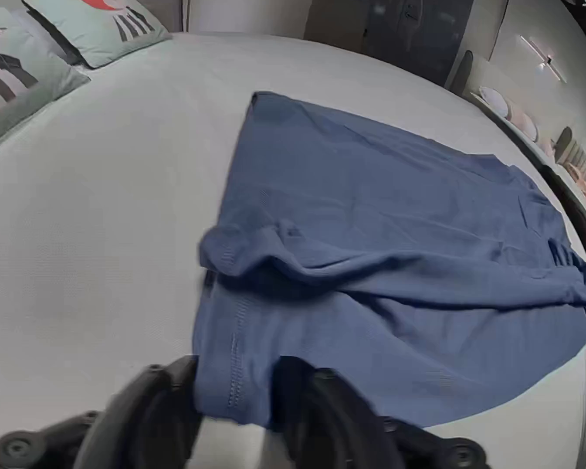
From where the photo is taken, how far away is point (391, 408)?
128mm

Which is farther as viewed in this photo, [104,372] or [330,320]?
[330,320]

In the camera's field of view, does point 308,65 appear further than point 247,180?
Yes

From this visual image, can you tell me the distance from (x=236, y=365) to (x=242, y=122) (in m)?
0.231

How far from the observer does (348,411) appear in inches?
2.77

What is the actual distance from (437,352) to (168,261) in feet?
0.647

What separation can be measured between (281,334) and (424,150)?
309mm

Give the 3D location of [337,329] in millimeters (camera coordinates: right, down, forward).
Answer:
(30, 58, 147)

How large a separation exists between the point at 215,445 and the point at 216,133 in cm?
24.8

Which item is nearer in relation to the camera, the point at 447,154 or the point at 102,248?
the point at 102,248

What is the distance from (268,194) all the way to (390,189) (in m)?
0.117

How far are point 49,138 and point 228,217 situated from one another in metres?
0.279

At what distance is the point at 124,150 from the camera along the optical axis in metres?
0.188

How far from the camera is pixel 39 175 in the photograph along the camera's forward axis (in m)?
0.150

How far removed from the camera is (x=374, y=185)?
0.711ft

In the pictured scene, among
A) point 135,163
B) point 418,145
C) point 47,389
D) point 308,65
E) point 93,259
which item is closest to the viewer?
point 47,389

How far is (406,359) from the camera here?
0.143 meters

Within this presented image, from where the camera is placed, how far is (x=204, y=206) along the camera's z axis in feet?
0.527

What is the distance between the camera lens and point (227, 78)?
0.347 m

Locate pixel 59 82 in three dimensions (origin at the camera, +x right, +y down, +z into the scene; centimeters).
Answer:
(-39.6, -29.6, 24.9)

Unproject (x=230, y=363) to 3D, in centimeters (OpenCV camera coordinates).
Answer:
(-3.0, 6.5, 11.1)

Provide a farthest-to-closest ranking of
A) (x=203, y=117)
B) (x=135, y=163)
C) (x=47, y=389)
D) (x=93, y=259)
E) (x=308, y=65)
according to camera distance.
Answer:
(x=308, y=65)
(x=203, y=117)
(x=135, y=163)
(x=93, y=259)
(x=47, y=389)

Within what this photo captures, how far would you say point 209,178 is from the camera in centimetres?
18.0
